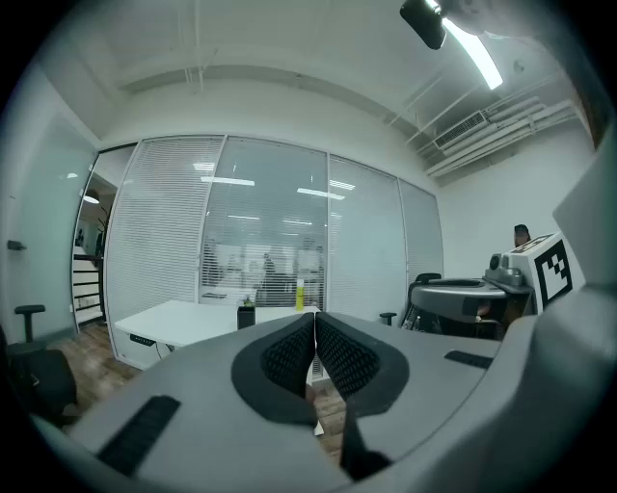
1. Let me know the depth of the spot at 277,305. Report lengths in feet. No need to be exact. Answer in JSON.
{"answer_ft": 4}
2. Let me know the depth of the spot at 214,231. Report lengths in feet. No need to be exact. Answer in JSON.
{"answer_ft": 3}
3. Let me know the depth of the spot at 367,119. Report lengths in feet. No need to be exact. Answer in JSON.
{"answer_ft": 6}
